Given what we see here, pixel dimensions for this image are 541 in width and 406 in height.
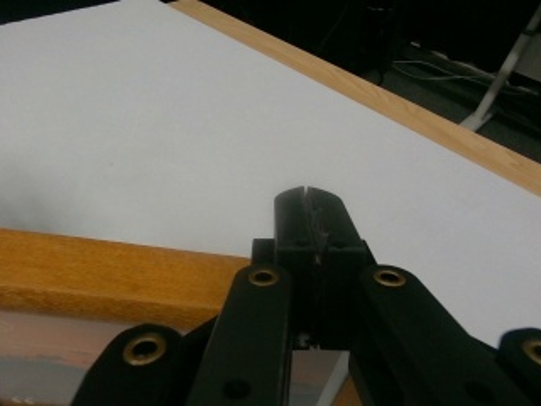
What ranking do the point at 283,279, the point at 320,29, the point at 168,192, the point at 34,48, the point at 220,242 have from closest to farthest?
the point at 283,279, the point at 220,242, the point at 168,192, the point at 34,48, the point at 320,29

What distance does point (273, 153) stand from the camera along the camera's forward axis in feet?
1.113

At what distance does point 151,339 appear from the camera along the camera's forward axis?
61 millimetres

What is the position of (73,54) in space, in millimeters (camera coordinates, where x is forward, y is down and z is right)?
(427, -174, -232)

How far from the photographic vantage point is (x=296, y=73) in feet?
1.490

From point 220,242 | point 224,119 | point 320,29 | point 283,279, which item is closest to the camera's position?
point 283,279

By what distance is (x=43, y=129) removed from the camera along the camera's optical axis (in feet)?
1.080

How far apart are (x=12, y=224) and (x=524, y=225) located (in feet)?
1.300

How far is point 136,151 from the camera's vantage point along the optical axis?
321 millimetres

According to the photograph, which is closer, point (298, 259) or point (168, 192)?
point (298, 259)

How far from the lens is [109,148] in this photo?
0.321 metres

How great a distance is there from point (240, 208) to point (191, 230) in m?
0.042

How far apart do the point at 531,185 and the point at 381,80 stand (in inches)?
59.34

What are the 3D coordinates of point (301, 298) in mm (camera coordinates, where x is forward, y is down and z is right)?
(81, 21, 7)

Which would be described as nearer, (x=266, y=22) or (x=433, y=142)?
(x=433, y=142)

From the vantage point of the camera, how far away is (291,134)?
14.25 inches

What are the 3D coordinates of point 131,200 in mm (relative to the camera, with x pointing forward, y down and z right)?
(282, -2, -107)

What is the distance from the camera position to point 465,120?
1.570 metres

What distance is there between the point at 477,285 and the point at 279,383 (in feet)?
0.844

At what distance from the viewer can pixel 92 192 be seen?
0.284 m

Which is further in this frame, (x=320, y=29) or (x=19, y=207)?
(x=320, y=29)

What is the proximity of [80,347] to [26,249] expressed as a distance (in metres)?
0.034

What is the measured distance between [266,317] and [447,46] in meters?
2.072
